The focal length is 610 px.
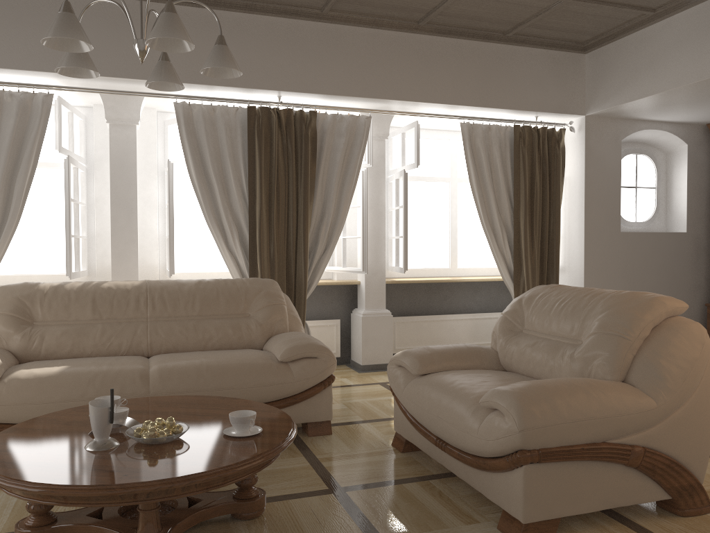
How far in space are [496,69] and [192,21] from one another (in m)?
2.54

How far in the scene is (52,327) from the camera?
3.64 metres

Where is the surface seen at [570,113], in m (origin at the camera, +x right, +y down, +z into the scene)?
(1.94, -1.38, 5.55)

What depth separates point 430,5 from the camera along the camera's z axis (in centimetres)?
457

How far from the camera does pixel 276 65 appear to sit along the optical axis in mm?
4671

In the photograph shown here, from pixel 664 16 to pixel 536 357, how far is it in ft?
10.6

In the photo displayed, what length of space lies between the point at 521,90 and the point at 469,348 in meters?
2.95

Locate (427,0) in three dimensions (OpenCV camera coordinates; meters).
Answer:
(0.53, -1.93, 4.47)

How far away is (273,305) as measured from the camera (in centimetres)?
409

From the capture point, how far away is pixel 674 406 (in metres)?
2.48

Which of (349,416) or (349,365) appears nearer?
(349,416)

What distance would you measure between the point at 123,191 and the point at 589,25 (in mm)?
3975

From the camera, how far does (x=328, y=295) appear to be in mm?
5793

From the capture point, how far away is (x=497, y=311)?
252 inches

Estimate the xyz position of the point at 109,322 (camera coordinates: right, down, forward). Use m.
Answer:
(-1.50, 0.34, 3.76)

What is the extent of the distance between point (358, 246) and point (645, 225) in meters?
2.91

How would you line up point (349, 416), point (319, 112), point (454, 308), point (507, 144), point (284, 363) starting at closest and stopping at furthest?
point (284, 363)
point (349, 416)
point (319, 112)
point (507, 144)
point (454, 308)

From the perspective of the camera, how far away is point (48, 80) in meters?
4.38

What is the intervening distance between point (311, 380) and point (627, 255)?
3.68 meters

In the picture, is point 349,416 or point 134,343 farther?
point 349,416

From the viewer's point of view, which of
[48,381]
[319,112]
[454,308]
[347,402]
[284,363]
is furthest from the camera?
[454,308]

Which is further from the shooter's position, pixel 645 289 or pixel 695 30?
pixel 645 289

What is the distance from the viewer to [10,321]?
3.56 meters
